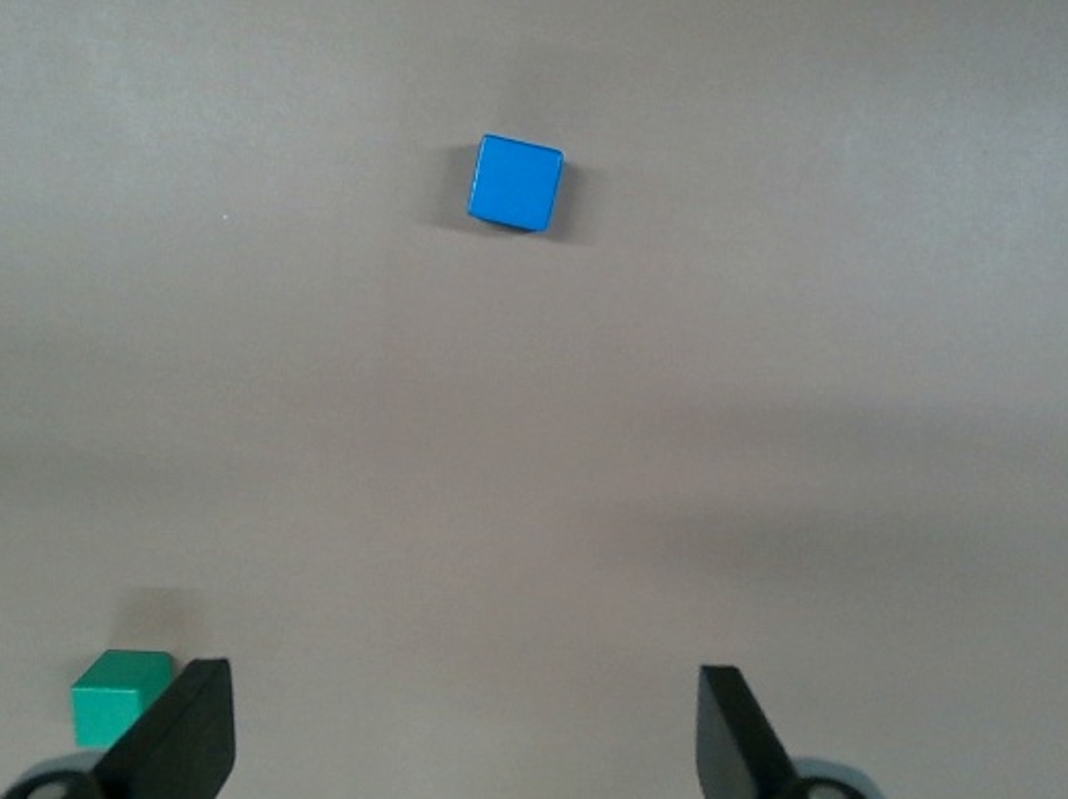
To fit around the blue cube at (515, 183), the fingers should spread 0.050 m.
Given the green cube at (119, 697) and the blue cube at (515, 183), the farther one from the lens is the green cube.
